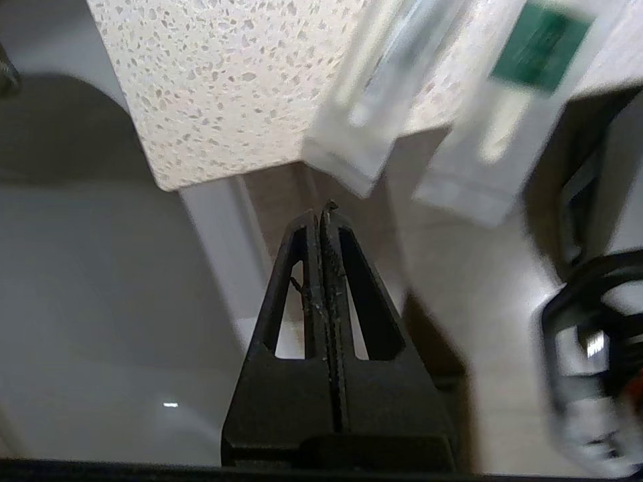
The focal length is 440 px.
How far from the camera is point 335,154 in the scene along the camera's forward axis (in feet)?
0.68

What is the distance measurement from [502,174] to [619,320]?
0.358 ft

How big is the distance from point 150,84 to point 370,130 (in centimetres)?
12.1

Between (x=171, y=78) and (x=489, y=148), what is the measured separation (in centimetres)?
15.8

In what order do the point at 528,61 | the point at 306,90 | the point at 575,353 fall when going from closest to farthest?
the point at 528,61 < the point at 306,90 < the point at 575,353

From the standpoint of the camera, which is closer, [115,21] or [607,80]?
[607,80]

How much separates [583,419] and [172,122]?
0.28m

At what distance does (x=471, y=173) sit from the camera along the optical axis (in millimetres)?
196

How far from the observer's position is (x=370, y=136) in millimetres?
198

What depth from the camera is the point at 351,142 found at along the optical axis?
201 mm

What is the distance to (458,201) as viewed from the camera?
0.20 m

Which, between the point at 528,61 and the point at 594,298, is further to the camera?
the point at 594,298

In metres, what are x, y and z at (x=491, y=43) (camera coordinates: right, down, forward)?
(0.068, -0.079, 0.182)

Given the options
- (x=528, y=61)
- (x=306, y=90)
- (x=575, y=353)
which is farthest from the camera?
(x=575, y=353)

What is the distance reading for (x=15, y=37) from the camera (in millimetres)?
520

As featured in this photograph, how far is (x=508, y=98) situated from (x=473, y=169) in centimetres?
3.1

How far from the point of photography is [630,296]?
229mm

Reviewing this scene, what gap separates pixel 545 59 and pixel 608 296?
0.13m

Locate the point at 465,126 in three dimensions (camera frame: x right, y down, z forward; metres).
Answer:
(0.060, -0.048, 0.189)

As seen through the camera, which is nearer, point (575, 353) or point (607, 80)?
point (607, 80)

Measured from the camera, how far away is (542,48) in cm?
16.9

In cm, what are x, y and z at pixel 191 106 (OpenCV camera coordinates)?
(-6.8, -7.1, 22.5)

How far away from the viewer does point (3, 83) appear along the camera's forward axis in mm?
561
